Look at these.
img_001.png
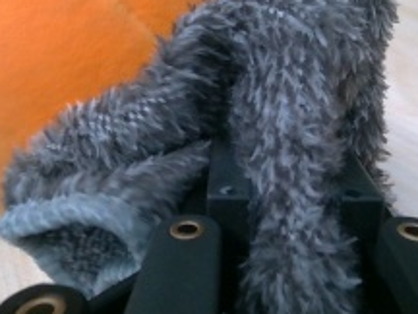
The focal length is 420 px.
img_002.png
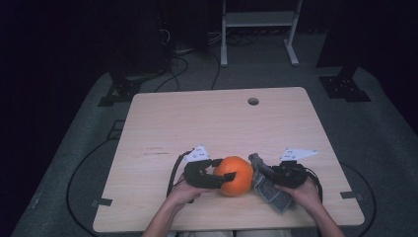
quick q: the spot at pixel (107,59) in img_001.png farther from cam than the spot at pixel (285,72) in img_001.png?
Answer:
yes
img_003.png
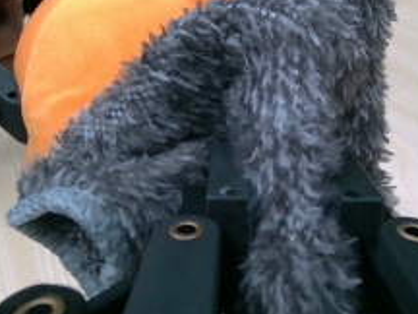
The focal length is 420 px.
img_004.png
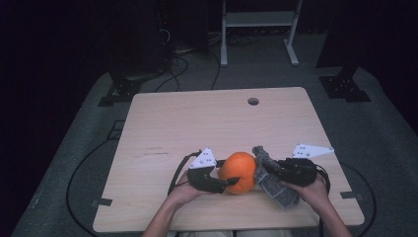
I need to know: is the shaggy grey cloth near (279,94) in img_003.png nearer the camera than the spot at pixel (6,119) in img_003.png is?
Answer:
yes
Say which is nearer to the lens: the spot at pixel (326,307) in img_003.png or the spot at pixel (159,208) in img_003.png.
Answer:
the spot at pixel (326,307) in img_003.png
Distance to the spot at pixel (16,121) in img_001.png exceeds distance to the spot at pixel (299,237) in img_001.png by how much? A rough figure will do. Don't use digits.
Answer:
four centimetres
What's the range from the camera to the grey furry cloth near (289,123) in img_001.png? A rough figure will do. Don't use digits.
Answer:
eight centimetres
